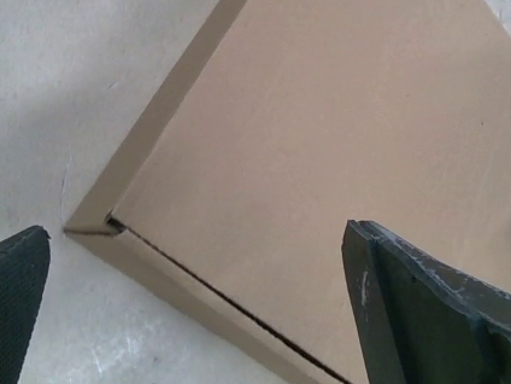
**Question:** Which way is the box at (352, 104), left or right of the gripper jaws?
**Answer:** Right.

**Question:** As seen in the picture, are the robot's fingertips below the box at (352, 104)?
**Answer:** Yes.

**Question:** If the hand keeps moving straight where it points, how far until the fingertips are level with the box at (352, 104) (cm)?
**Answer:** Around 10.2 cm forward.

